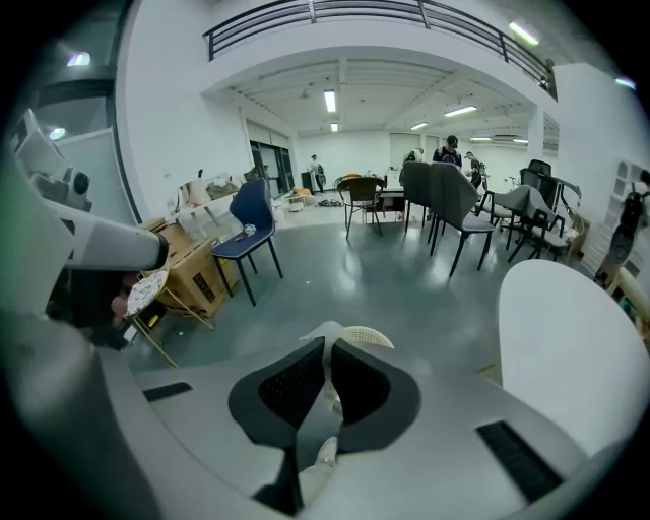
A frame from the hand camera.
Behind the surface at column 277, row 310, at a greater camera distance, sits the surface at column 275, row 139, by 10.1 ft.
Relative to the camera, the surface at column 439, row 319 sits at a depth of 2.7 ft.
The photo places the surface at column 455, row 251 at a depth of 4.5 ft.
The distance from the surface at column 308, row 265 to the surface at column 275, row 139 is 16.6 ft.
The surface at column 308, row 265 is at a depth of 4.9 ft.
